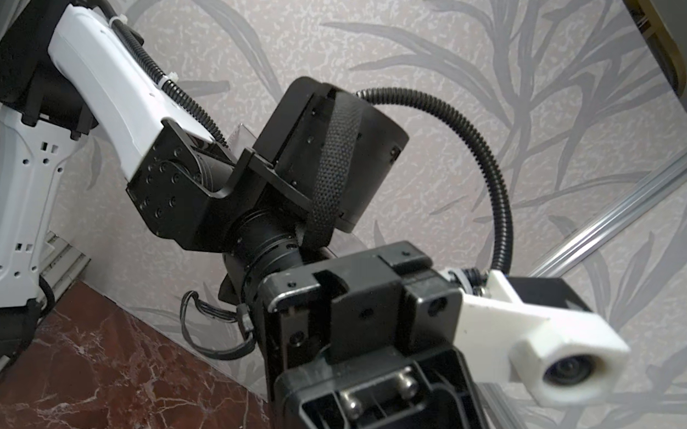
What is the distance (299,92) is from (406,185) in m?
0.559

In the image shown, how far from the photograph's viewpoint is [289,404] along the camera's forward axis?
0.115 meters

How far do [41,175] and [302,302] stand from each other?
1.185ft

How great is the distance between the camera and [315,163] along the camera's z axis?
0.200m

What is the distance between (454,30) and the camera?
66.8cm

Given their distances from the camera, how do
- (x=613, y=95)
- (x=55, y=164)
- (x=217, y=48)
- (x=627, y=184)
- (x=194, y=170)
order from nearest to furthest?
(x=194, y=170), (x=55, y=164), (x=217, y=48), (x=613, y=95), (x=627, y=184)

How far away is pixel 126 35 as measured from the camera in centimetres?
29.9

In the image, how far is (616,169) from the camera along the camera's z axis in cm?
82.4

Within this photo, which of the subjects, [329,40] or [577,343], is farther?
[329,40]

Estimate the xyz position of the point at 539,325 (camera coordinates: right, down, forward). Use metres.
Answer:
(0.079, 0.045, 0.175)

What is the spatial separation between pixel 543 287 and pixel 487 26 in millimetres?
593

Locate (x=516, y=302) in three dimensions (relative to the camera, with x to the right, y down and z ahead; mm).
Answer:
(71, 36, 176)

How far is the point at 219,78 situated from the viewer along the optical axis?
614mm

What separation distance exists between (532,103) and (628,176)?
0.252m

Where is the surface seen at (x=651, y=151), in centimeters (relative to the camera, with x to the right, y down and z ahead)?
(54.4, -10.4, 82.2)

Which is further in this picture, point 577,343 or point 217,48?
point 217,48

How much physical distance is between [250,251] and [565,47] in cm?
70.6

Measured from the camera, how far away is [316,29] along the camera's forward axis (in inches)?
24.43

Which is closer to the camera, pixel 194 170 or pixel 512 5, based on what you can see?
pixel 194 170

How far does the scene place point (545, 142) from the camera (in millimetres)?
775

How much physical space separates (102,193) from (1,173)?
13.79 inches

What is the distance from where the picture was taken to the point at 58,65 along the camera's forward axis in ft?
0.937

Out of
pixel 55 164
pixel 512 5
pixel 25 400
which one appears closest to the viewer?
pixel 55 164
